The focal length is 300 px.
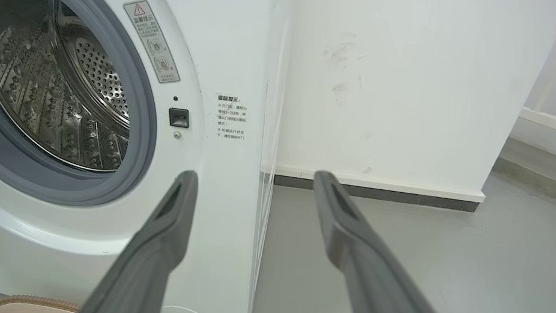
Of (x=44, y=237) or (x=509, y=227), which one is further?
(x=509, y=227)

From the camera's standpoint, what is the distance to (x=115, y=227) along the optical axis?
0.435 meters

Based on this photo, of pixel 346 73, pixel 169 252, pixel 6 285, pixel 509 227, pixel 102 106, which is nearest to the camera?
pixel 169 252

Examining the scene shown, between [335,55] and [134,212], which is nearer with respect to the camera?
[134,212]

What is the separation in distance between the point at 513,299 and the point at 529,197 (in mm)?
562

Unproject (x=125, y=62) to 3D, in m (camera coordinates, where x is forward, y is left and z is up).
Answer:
(0.305, 0.164, 0.102)

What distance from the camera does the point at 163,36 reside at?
0.290m

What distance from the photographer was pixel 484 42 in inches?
30.30

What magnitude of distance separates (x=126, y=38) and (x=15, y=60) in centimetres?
47.1

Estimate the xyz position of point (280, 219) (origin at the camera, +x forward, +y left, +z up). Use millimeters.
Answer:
(921, -5, -195)

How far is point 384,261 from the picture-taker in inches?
3.06

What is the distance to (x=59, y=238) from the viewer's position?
45.3 centimetres

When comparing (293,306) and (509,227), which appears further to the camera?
(509,227)

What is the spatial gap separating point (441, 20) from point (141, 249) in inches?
34.92

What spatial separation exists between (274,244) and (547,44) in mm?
843

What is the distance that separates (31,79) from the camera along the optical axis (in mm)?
601

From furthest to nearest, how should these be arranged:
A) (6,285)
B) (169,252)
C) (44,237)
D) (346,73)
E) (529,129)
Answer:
(529,129) → (346,73) → (6,285) → (44,237) → (169,252)

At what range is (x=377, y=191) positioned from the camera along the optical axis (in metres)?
1.028

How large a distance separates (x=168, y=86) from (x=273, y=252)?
602mm

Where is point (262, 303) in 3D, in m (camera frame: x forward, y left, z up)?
(0.665, 0.037, -0.336)

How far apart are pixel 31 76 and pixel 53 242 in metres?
0.393

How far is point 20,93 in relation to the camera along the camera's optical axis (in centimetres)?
57.4

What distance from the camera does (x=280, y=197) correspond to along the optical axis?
3.319 feet
